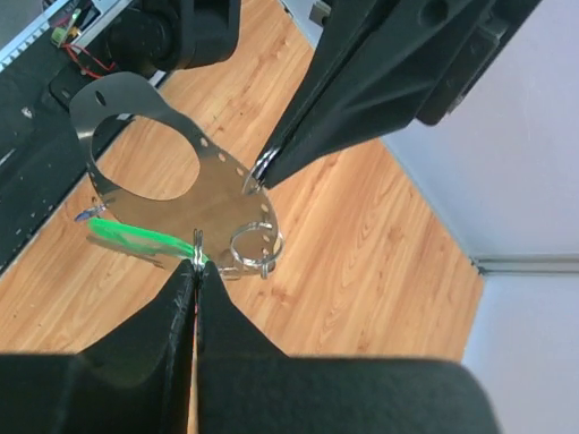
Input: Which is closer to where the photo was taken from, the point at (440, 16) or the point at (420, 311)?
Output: the point at (440, 16)
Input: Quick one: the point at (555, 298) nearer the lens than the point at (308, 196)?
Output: no
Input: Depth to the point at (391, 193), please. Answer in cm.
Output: approx. 81.4 centimeters
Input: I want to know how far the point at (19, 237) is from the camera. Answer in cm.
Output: approx. 41.4 centimeters
